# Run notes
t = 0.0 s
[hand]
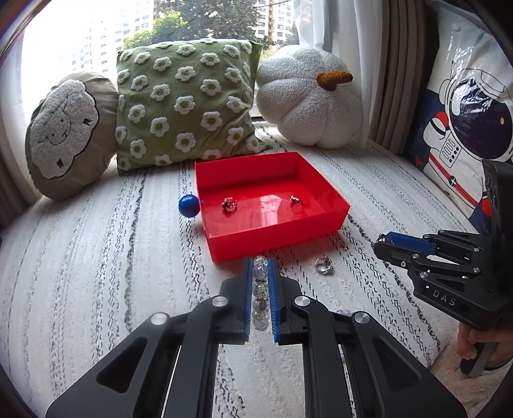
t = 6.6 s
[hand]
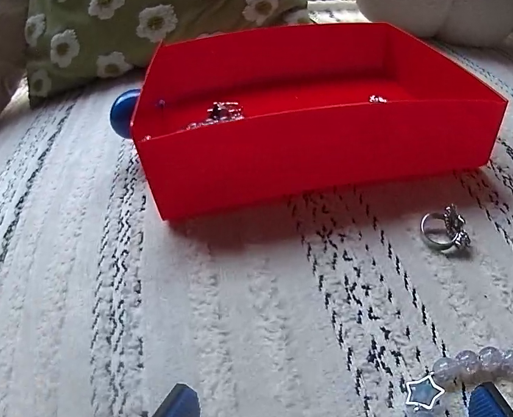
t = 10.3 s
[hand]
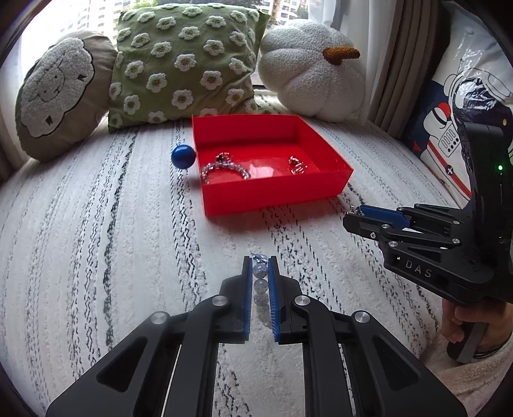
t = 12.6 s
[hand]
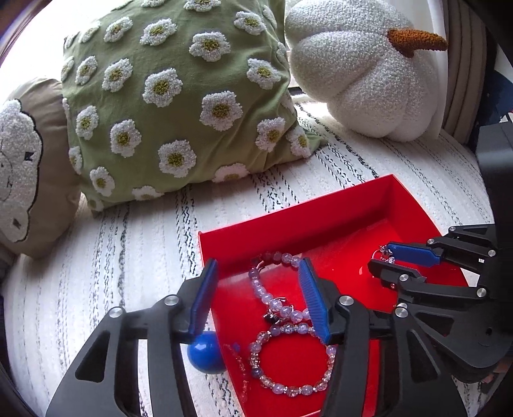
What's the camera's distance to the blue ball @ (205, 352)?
0.102 m.
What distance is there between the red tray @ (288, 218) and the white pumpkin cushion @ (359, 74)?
0.249 m.
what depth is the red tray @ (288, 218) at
0.165 m.
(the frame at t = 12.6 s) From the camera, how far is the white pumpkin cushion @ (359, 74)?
0.208 m.
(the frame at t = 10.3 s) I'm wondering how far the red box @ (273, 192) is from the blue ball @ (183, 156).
0.126 m.
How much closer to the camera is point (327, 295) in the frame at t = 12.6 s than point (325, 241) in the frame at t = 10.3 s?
0.147 m.
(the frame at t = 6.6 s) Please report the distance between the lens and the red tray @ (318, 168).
0.192 m.
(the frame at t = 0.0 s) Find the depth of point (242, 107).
0.422 m.
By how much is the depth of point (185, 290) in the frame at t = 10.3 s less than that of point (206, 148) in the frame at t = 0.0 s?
0.250 m.
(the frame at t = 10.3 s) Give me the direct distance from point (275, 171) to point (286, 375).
0.270 m.
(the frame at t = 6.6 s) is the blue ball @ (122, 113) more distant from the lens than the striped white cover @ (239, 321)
Yes.
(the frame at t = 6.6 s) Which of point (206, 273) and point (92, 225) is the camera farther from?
Point (92, 225).
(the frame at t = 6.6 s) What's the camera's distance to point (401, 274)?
0.159 m.
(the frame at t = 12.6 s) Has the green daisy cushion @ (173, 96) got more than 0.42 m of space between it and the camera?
No.
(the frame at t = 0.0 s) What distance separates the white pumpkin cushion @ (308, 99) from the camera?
0.433 m.
